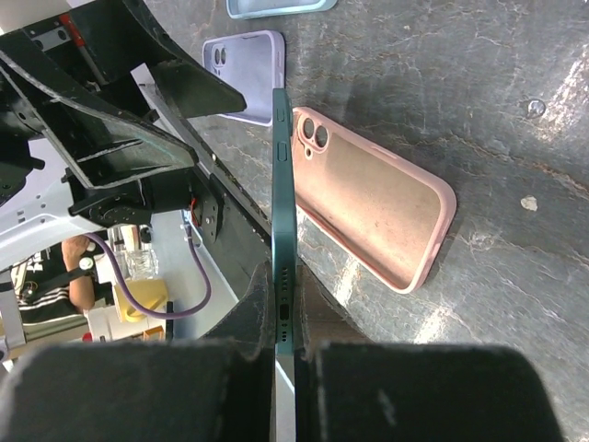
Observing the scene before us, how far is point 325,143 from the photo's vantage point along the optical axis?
0.268 metres

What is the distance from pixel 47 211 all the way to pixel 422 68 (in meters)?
0.430

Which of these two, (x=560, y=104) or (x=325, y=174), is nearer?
(x=560, y=104)

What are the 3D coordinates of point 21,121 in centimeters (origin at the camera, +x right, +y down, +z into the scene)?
(-20.8, -7.7, 27.4)

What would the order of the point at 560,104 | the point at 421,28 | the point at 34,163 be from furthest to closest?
the point at 34,163
the point at 421,28
the point at 560,104

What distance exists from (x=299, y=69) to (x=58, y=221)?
0.334m

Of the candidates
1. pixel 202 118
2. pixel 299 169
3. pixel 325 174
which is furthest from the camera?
pixel 202 118

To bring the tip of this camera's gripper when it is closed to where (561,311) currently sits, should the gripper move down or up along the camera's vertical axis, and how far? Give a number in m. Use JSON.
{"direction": "down", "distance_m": 0.019}

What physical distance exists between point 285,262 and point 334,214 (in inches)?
6.46

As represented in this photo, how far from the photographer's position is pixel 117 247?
1306 mm

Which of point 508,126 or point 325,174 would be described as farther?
point 325,174

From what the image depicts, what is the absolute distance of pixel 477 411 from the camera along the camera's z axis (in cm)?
3.1

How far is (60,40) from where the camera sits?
0.239 meters

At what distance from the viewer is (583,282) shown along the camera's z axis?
14.8 centimetres

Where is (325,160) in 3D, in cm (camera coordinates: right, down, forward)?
(2.4, -4.6, 26.8)

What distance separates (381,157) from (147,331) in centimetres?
78.3

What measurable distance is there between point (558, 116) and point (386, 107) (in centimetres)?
9.1

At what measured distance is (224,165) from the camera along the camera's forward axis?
1.416 ft

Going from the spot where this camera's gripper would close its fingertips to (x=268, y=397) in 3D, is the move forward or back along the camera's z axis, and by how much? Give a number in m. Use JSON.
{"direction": "back", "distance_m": 0.095}

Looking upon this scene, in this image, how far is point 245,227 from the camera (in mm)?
410

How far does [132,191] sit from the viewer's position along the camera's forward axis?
43.9cm

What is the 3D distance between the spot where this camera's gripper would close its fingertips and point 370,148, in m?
0.110

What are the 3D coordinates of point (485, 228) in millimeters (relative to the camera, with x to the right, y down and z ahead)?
(97, 3, 179)

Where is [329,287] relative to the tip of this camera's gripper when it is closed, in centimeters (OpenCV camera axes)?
(3.2, 3.4, 15.0)

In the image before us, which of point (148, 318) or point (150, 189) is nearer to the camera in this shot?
point (150, 189)

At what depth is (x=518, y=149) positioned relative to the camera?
16.0cm

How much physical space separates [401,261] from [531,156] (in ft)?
0.311
